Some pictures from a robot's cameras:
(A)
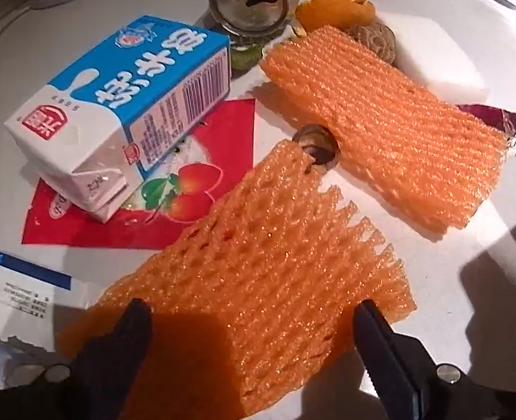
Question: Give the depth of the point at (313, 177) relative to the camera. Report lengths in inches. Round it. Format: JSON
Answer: {"estimate_in": 6}

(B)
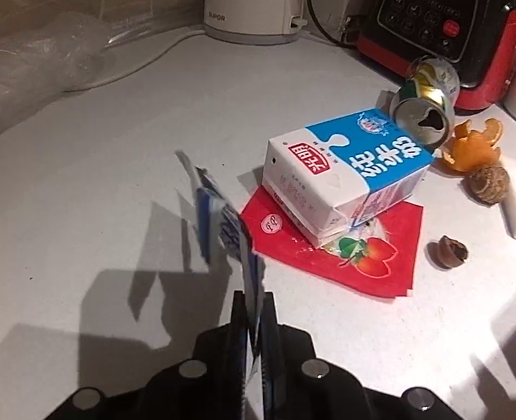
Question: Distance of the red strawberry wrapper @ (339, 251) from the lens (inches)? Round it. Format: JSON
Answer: {"estimate_in": 8}

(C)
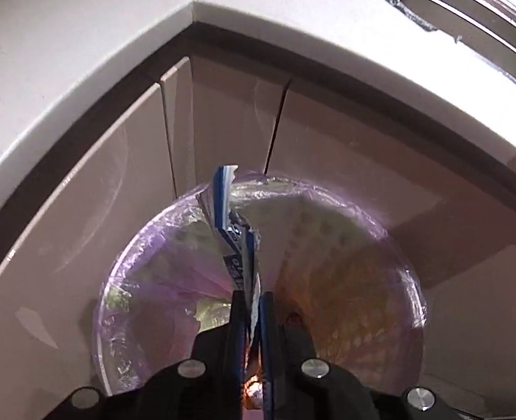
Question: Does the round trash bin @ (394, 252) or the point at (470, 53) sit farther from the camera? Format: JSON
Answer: {"estimate": "round trash bin @ (394, 252)"}

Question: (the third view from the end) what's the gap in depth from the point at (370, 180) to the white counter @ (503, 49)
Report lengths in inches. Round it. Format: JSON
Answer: {"estimate_in": 4}

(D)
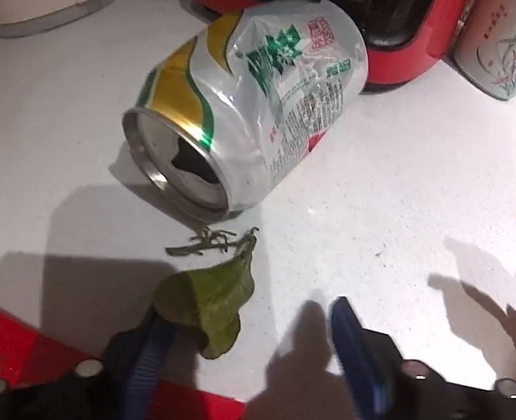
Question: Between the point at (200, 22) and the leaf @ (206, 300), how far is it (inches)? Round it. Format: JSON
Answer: {"estimate_in": 9}

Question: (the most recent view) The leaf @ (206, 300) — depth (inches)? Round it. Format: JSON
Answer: {"estimate_in": 4}

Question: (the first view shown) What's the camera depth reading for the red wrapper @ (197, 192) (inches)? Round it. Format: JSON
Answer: {"estimate_in": 6}

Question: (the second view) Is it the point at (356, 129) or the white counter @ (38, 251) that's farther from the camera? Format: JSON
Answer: {"estimate": "point at (356, 129)"}

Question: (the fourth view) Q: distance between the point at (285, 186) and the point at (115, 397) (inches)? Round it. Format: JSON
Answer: {"estimate_in": 5}

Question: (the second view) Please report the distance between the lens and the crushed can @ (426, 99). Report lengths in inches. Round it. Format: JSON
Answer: {"estimate_in": 10}

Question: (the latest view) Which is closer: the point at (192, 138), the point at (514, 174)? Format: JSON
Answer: {"estimate": "point at (192, 138)"}

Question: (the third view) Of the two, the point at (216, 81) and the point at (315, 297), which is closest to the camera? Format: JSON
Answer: {"estimate": "point at (216, 81)"}

